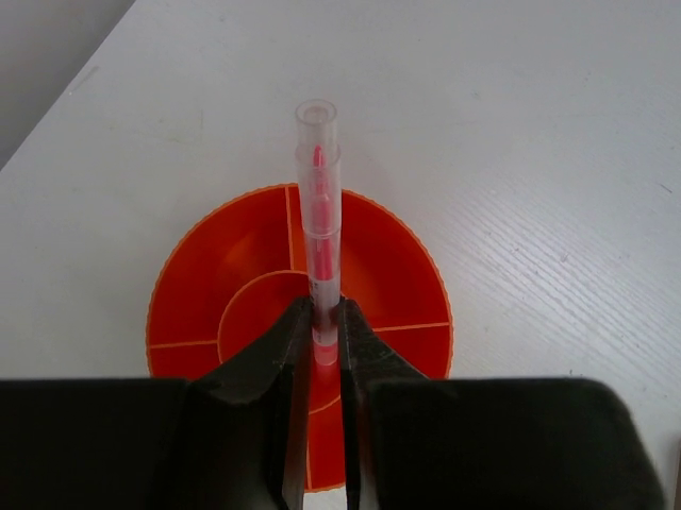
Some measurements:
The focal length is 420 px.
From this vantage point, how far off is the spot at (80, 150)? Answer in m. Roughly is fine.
Maybe 0.30m.
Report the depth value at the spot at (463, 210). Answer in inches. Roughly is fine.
Maybe 12in.
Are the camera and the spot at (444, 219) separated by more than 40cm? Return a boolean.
False
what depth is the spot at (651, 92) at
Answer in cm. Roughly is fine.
I'd say 29cm.
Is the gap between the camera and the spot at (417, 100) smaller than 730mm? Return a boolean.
True
